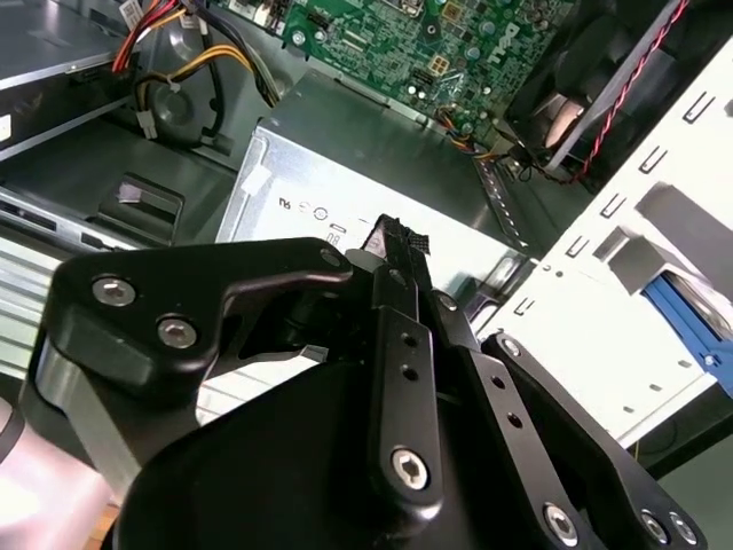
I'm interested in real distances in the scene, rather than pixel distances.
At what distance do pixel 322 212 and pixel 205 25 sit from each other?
18.4cm

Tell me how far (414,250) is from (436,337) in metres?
0.044

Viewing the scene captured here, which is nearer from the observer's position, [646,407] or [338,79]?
[338,79]

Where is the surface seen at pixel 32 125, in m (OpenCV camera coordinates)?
(-0.172, -0.076, 0.232)

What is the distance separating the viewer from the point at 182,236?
262 mm

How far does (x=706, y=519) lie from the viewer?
1.634 meters

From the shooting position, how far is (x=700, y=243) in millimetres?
304

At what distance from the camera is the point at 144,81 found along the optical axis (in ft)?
1.010

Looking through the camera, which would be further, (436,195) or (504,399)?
(436,195)

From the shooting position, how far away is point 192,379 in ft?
0.229

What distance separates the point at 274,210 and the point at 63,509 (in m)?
0.343

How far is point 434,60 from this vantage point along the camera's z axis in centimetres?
29.5

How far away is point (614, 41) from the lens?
0.623 feet

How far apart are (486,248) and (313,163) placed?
0.090 m

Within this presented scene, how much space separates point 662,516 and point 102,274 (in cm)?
10.5

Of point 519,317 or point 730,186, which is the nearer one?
point 519,317

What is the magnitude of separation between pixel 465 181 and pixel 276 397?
222mm

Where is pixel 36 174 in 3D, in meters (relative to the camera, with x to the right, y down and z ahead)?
(-0.171, -0.051, 0.234)

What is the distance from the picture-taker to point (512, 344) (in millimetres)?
119

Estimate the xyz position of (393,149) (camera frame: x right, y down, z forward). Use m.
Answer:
(0.016, -0.069, 0.254)

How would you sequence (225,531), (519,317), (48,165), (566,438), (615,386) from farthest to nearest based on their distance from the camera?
(615,386) → (48,165) → (519,317) → (566,438) → (225,531)

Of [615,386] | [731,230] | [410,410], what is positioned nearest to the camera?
[410,410]

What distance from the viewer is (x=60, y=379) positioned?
72 millimetres
